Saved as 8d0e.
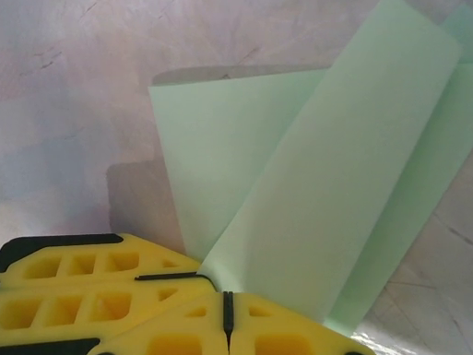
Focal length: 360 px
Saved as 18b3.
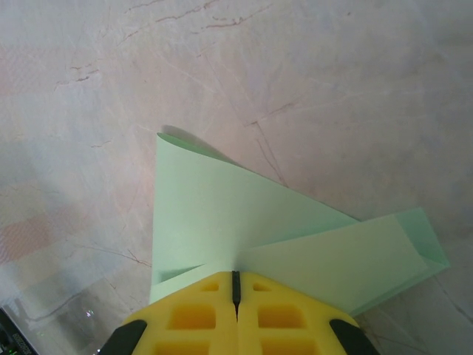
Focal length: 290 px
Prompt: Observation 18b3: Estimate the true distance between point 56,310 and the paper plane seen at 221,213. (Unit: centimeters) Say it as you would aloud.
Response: Twenty-four centimetres.

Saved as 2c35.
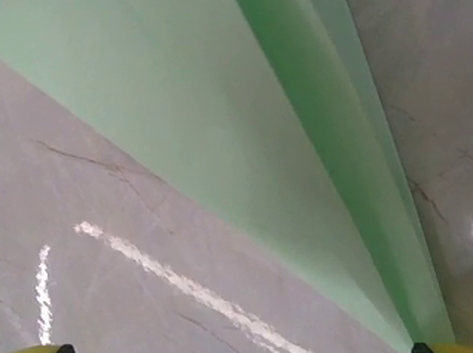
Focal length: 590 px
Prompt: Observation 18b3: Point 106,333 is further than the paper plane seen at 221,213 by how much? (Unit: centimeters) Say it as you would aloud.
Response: Ten centimetres.

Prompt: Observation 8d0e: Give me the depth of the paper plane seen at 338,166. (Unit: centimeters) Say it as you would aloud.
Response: Eight centimetres.

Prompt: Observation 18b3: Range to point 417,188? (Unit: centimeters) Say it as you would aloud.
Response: Six centimetres.

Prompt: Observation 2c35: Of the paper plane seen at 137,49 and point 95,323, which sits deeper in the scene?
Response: Point 95,323.

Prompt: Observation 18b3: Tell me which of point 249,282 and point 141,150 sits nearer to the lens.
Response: Point 249,282.

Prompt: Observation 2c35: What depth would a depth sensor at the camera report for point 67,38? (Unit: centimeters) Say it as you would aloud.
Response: Twelve centimetres.

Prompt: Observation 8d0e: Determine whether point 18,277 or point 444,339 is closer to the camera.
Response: Point 444,339.

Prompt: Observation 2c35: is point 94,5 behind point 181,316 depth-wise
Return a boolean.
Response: False

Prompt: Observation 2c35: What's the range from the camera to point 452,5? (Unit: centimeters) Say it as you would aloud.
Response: Eight centimetres.

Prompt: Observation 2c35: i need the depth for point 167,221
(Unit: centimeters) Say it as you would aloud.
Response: Twelve centimetres.

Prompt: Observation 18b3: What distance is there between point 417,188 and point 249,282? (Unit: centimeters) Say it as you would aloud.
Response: Five centimetres.

